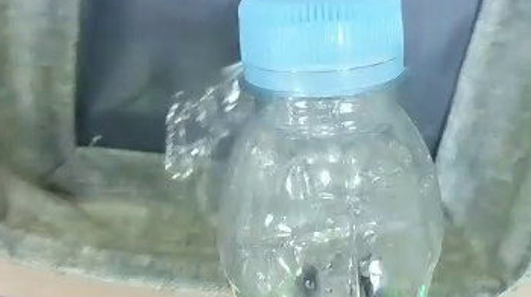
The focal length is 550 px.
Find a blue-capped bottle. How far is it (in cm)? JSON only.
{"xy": [329, 215], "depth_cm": 9.9}
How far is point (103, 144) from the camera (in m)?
0.295
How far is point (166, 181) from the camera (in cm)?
29.7
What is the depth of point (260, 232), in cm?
10.4
